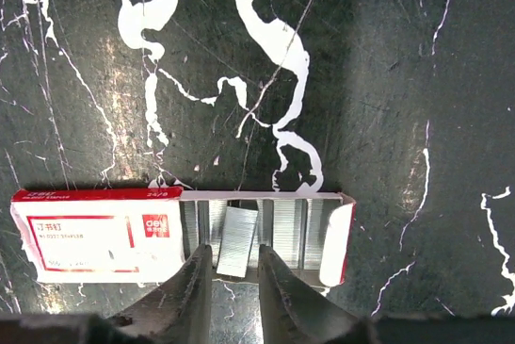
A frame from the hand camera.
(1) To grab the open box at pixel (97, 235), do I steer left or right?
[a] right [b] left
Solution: [b] left
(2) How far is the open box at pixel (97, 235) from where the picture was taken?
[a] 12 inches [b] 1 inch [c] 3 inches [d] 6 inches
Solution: [d] 6 inches
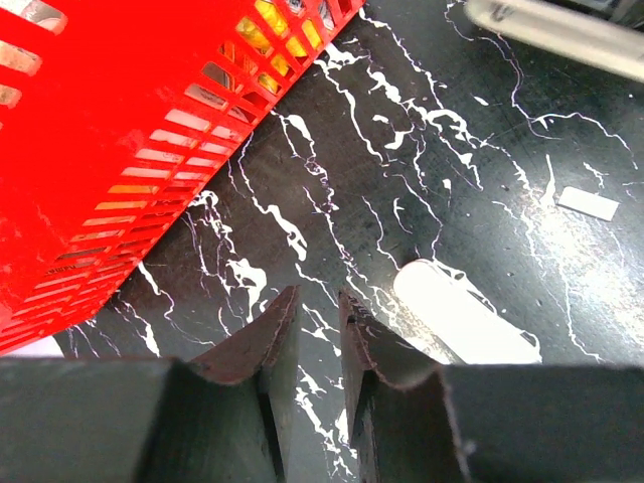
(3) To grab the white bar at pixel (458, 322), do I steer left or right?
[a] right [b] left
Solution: [a] right
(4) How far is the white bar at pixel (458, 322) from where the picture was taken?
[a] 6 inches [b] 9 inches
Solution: [b] 9 inches
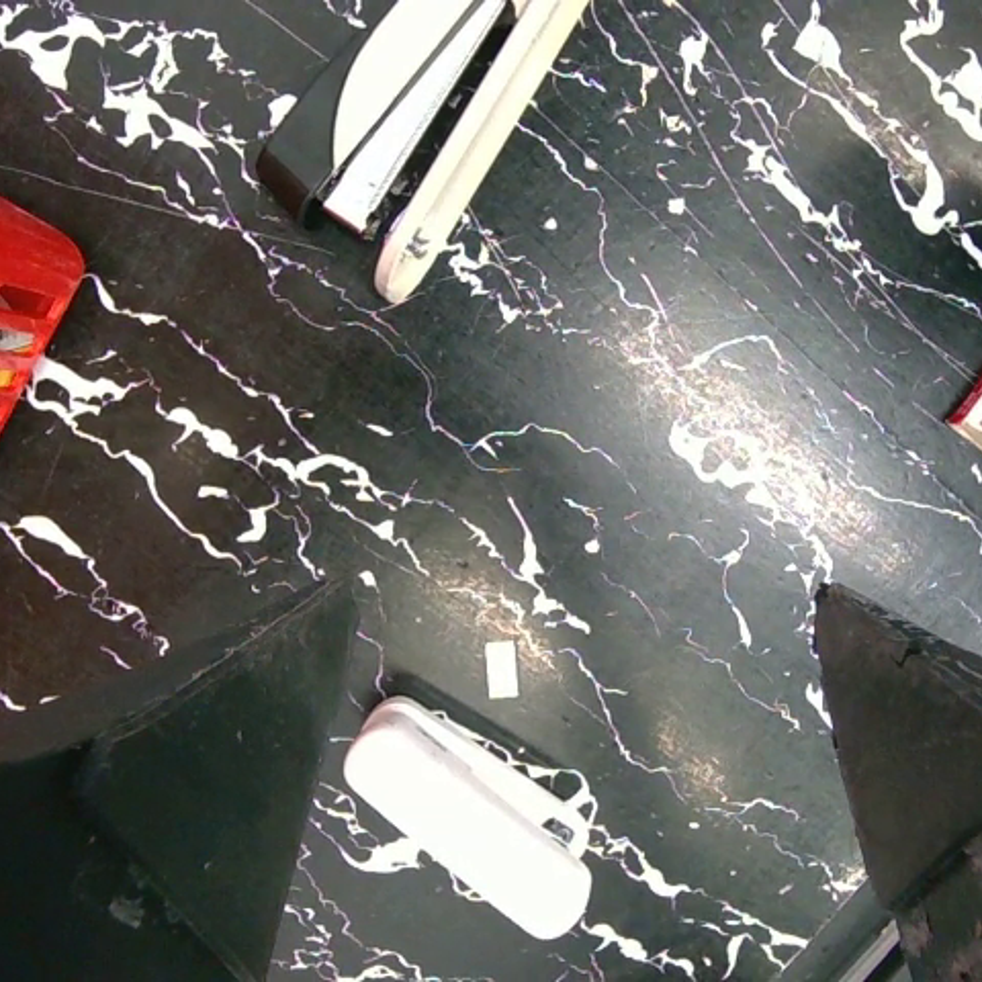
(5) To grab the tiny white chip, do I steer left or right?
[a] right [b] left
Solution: [b] left
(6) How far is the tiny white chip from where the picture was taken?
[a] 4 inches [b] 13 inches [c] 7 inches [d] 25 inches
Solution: [b] 13 inches
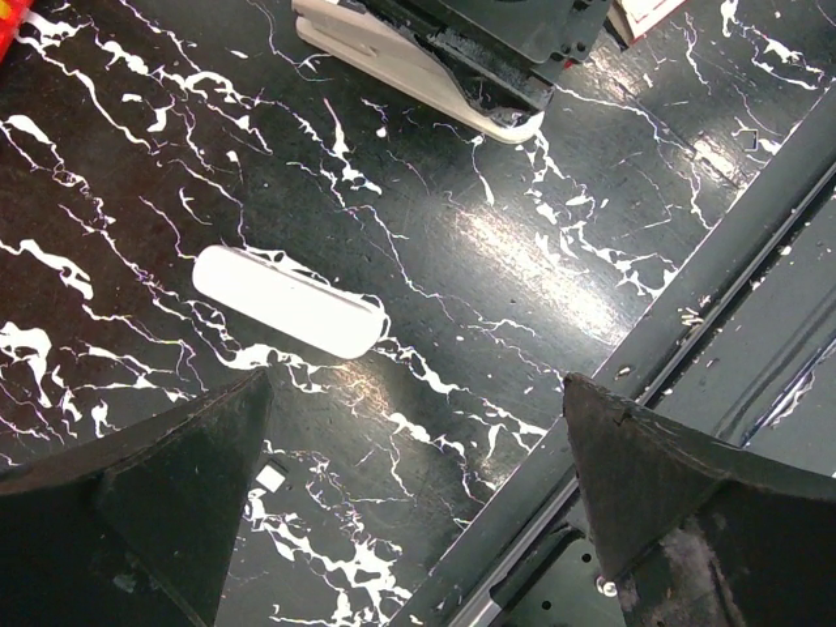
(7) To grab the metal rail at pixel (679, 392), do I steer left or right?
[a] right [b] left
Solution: [a] right
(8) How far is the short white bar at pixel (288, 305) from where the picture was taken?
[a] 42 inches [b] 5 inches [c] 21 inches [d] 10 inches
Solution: [d] 10 inches
